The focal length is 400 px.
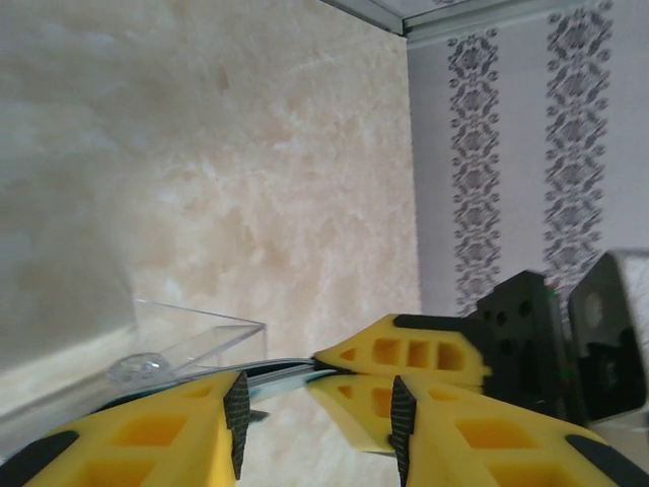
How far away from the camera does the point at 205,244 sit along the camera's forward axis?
0.27 meters

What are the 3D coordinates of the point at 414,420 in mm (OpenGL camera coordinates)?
(18, -33, -75)

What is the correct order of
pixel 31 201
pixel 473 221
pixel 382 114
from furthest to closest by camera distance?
pixel 473 221 > pixel 382 114 > pixel 31 201

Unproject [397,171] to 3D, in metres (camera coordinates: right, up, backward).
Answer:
(0.108, 0.102, -0.542)

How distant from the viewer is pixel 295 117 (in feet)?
1.14

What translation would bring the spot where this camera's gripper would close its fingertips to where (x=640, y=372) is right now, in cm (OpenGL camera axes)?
(8.0, 0.3, -0.5)

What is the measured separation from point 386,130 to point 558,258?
0.33 metres

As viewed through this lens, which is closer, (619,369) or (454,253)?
(619,369)

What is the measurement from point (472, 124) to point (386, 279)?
0.944 ft

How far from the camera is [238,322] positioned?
297 millimetres

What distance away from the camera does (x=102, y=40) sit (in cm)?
20.5

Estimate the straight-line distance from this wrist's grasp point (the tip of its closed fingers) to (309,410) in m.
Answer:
0.32

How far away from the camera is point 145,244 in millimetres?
231

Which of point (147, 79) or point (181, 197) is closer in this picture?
point (147, 79)

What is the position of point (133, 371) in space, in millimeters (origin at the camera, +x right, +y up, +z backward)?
(-106, -72, -227)

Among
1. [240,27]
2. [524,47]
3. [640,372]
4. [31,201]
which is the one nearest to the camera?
[640,372]

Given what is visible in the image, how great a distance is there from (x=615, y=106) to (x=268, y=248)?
19.79 inches

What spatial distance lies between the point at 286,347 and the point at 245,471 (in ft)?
0.33

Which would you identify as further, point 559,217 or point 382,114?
point 559,217

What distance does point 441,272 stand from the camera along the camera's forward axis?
695mm

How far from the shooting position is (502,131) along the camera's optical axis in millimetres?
592

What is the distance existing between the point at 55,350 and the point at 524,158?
24.08 inches

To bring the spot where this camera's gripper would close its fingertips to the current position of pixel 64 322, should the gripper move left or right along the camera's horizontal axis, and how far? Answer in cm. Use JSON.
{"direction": "left", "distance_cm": 12.6}

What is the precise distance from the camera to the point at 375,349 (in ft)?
0.52

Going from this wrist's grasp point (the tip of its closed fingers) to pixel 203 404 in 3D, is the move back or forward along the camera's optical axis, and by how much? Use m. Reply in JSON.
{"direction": "back", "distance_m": 0.021}

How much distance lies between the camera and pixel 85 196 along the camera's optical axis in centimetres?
20.2

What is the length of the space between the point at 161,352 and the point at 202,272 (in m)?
0.06
